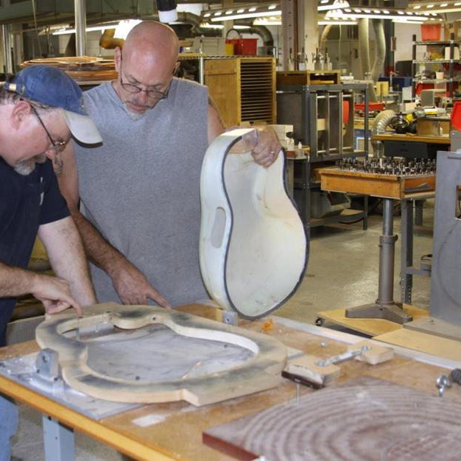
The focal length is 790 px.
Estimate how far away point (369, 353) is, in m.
1.41
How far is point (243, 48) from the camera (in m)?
6.73
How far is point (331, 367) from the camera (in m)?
1.35
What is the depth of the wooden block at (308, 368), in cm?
130.6
